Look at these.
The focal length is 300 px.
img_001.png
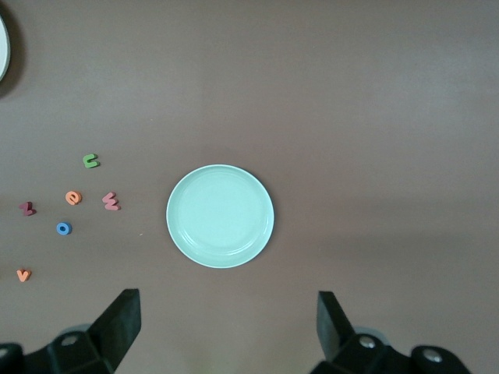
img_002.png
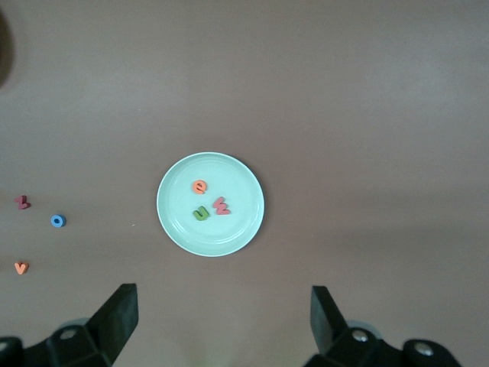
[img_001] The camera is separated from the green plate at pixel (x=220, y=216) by 58cm.
